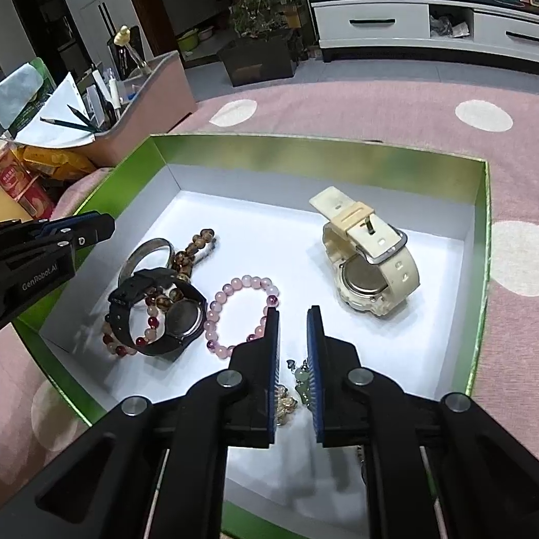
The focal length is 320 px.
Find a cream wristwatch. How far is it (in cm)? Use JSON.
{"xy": [361, 286], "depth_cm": 18.4}
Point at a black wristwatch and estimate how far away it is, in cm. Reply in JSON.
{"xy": [184, 320], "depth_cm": 20.5}
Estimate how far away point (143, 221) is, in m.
0.276
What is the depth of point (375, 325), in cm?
18.3
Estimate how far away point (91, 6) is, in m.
1.736
